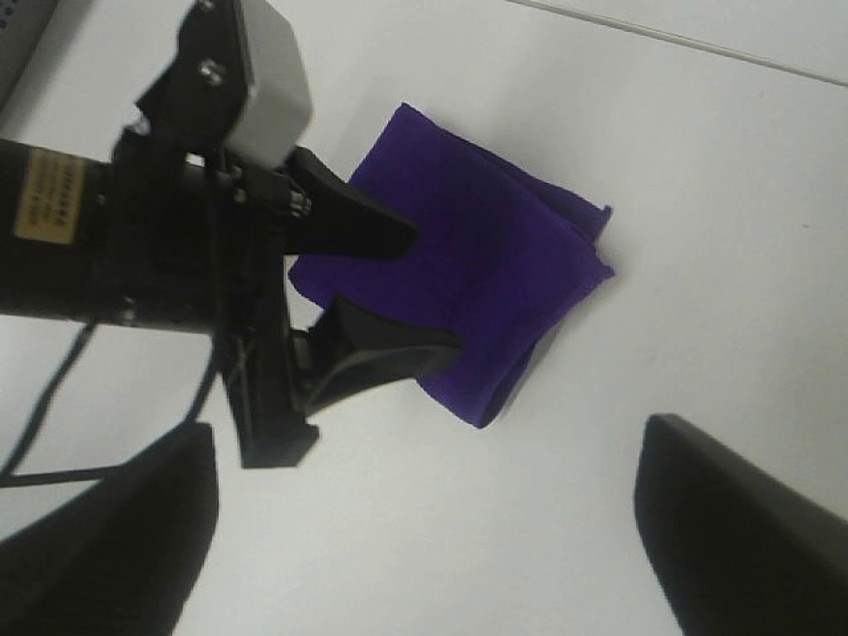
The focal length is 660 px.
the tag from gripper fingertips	6 inches
